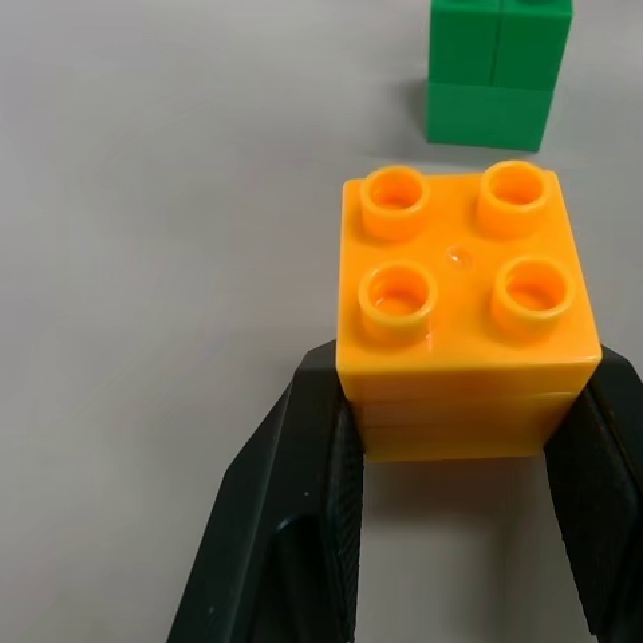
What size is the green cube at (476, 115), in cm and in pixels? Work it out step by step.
Real span ~ 3.0 cm
Edge pixels: (427, 111), (545, 121)
Span in pixels = sqrt((545 - 427)**2 + (121 - 111)**2) = 118 px
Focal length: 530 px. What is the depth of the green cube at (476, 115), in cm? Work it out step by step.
Depth = focal length * real span / span in pixels = 530 * 3.0 / 118 = 13.5 cm
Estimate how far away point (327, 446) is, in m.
0.066
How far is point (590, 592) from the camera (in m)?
0.074
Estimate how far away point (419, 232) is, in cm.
7.8
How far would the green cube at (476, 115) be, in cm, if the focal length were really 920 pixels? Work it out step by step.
Depth = focal length * real span / span in pixels = 920 * 3.0 / 118 = 23.4 cm
